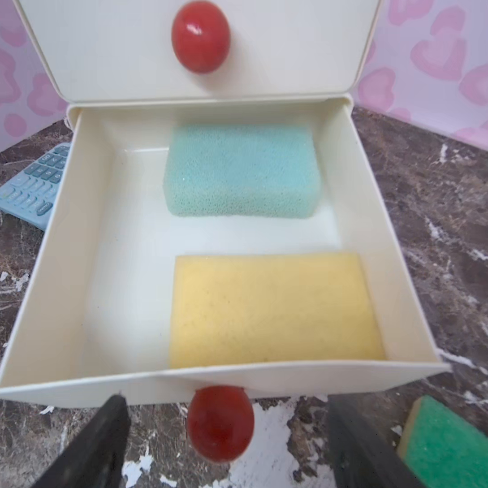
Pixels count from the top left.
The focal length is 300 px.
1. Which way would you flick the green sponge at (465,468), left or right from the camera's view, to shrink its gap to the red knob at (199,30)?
Left.
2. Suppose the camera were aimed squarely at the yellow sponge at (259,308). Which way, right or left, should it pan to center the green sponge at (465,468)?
Right.
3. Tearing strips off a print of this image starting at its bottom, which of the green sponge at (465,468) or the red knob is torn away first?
The green sponge.
